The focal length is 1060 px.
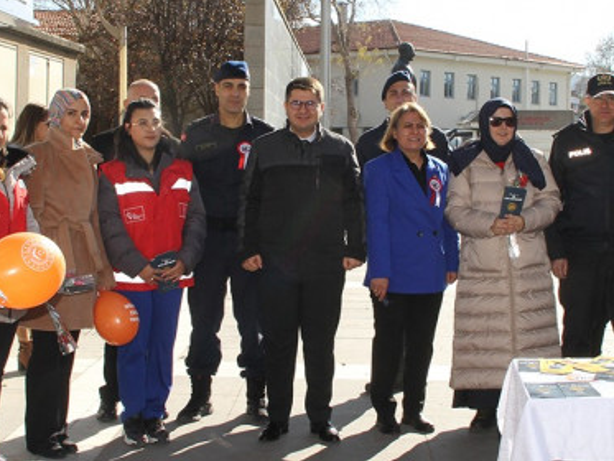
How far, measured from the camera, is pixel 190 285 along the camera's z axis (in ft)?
20.8

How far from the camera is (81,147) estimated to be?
5.87m

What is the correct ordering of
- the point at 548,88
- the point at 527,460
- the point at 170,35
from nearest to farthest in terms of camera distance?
the point at 527,460
the point at 170,35
the point at 548,88

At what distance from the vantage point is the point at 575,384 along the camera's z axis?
12.4 feet

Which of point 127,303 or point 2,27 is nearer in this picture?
point 127,303

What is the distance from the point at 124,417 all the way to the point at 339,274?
4.77ft

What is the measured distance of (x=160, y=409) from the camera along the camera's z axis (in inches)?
240

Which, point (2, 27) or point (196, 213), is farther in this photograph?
point (2, 27)

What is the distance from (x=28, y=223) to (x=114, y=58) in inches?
1200

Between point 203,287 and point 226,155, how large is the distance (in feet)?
2.68

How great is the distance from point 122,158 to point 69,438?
163cm

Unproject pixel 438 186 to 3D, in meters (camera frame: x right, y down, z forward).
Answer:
(0.77, -0.26, 6.18)

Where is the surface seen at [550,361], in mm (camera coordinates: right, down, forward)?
(966, 518, 4203)

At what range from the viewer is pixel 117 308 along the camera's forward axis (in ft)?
18.2

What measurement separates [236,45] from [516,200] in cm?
2788

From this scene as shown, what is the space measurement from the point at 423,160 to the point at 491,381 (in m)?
1.34

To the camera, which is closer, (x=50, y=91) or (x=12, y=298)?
(x=12, y=298)

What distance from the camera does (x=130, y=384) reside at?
19.6 feet

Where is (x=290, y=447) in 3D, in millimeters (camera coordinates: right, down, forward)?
(-89, 1201, 5960)

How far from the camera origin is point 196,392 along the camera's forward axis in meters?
6.61

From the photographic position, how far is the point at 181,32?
33.0 m

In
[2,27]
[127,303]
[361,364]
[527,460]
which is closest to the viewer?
[527,460]

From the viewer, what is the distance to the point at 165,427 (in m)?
6.33
